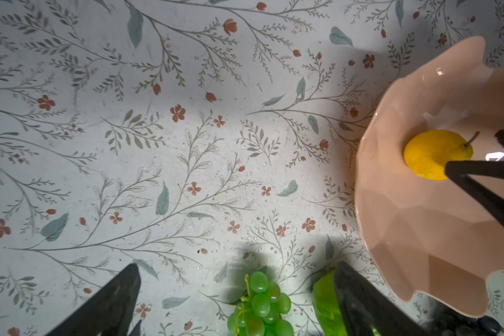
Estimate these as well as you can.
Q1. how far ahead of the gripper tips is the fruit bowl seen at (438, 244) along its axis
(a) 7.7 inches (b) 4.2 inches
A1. (b)

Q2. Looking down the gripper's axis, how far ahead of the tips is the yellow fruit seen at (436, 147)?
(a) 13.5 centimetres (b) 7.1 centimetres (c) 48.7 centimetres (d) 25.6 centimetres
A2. (a)

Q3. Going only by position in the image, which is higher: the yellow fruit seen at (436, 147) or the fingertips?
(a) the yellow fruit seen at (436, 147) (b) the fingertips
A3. (a)

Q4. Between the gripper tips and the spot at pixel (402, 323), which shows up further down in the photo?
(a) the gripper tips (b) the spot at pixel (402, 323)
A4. (b)

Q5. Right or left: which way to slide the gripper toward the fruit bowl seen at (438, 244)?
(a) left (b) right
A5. (b)

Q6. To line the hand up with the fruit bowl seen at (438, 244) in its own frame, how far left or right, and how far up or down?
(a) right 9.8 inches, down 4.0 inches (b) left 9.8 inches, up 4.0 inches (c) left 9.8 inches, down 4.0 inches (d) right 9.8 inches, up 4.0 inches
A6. (a)

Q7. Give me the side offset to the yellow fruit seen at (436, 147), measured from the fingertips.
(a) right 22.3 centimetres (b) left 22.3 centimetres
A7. (a)

